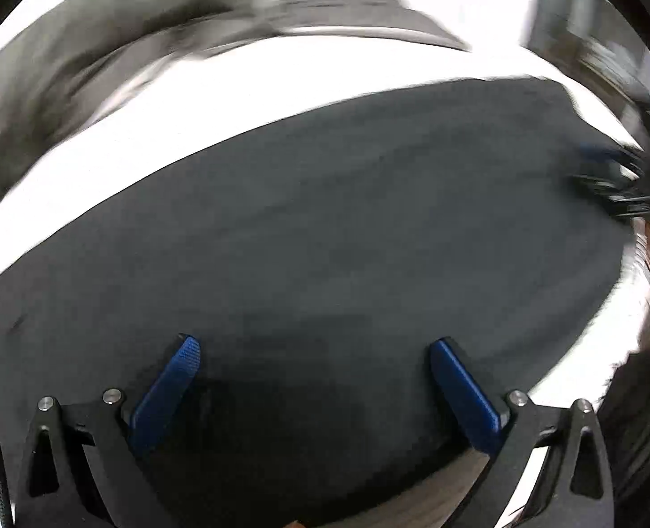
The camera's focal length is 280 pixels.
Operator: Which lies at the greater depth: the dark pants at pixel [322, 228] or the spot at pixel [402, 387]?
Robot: The dark pants at pixel [322, 228].
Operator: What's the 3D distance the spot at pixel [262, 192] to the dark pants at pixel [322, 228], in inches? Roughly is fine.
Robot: 2 inches.
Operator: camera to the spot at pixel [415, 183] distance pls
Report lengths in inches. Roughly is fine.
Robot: 7 inches.
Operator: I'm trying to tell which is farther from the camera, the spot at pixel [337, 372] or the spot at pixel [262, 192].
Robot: The spot at pixel [262, 192].
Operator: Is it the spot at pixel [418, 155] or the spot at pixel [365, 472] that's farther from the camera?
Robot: The spot at pixel [418, 155].
